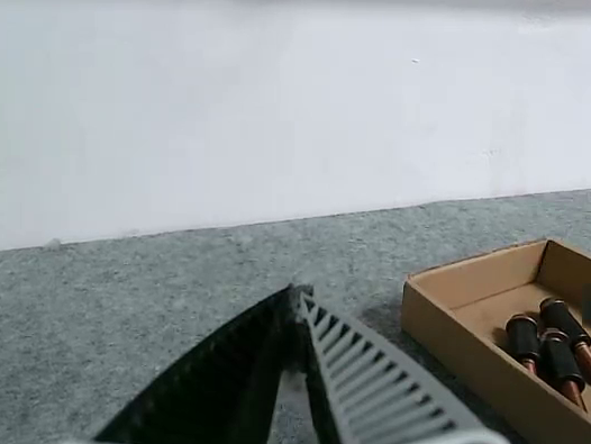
[INFO] the white wall at (291, 94) depth value: 462 mm.
[INFO] the sleeved bolts at (548, 343) camera distance: 326 mm.
[INFO] the white wall at (291, 94) to the sleeved bolts at (548, 343) straight line: 291 mm.
[INFO] foreground pick, the box at (481, 365) vs the point at (400, 308): The box at (481, 365).
[INFO] the point at (441, 94) depth value: 513 mm.
